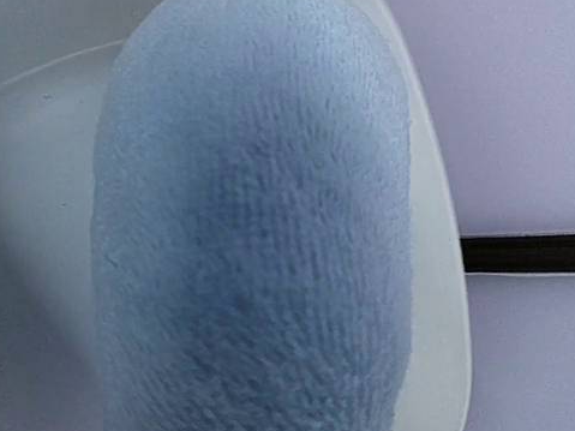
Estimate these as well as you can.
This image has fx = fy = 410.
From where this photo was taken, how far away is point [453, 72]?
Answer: 12.9 in
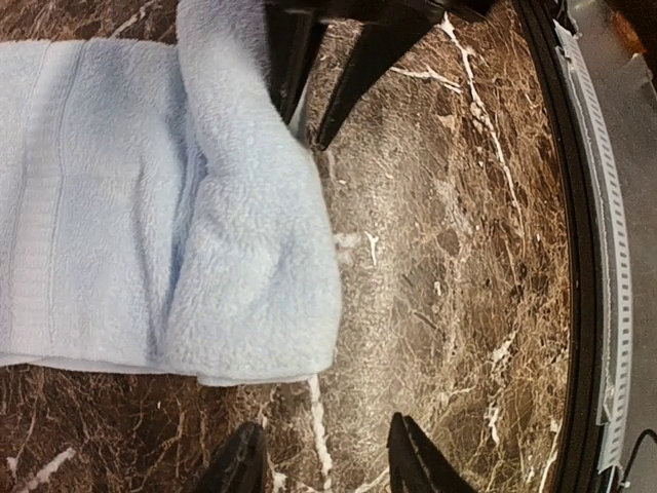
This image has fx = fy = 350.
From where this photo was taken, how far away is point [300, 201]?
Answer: 4.9 in
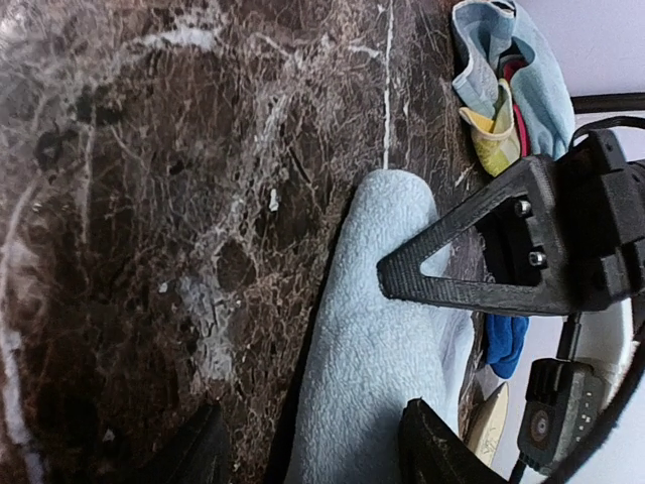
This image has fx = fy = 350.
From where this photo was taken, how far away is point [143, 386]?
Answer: 3.4 in
